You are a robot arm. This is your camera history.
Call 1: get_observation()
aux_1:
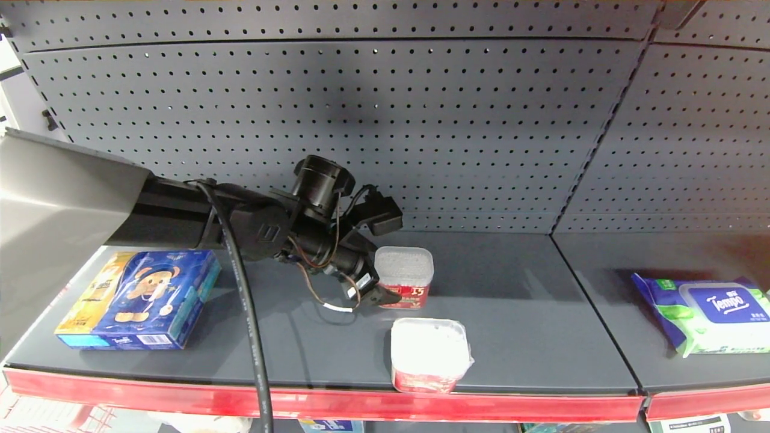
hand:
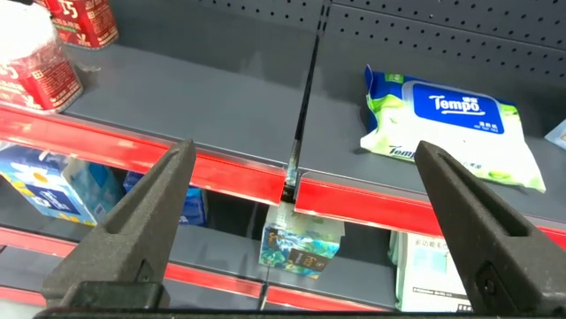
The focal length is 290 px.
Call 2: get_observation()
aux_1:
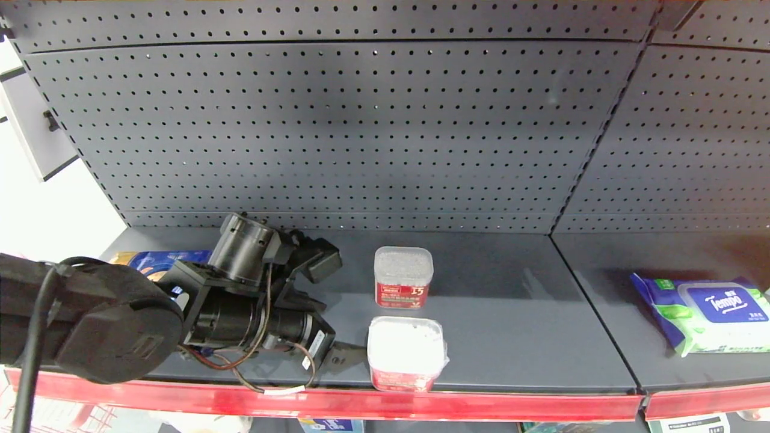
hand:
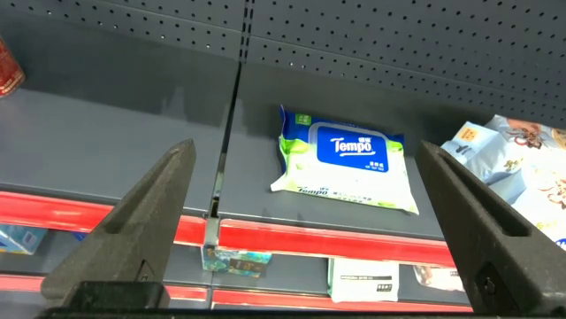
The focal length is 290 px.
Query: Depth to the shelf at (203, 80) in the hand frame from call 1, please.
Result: About 37.7 cm.
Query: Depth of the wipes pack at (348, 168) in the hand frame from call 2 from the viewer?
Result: Approximately 36.8 cm.
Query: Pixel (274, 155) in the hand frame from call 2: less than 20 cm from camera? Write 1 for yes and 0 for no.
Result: 0
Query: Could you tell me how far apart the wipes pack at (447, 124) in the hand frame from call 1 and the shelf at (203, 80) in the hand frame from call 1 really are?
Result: roughly 29.4 cm
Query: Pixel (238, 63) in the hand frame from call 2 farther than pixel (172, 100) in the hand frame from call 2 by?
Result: The gap is 8.8 cm.
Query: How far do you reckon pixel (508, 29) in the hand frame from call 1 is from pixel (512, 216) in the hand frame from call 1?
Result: They're about 51.3 cm apart.
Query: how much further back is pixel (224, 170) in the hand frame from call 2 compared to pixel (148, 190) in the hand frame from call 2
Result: Something like 29.0 cm.
